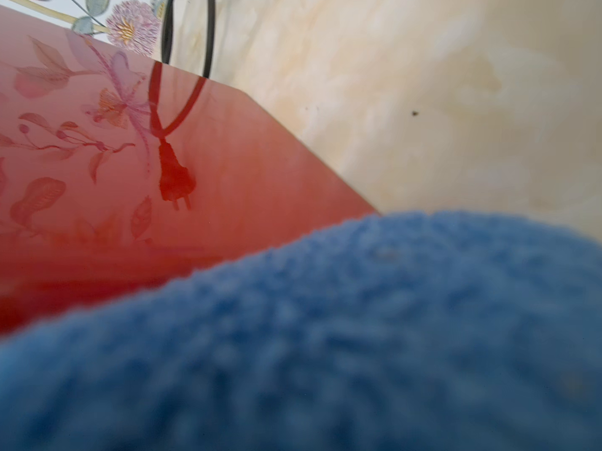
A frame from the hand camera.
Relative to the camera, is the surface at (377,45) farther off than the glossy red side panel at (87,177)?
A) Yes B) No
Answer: A)
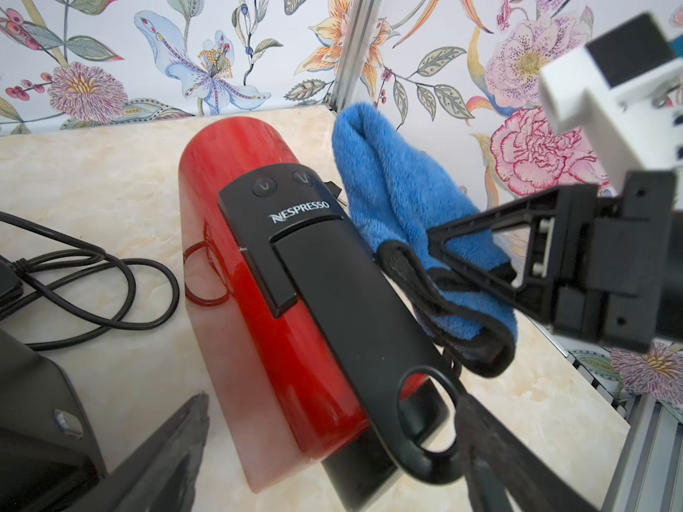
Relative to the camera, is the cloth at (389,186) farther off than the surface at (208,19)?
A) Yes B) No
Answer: B)
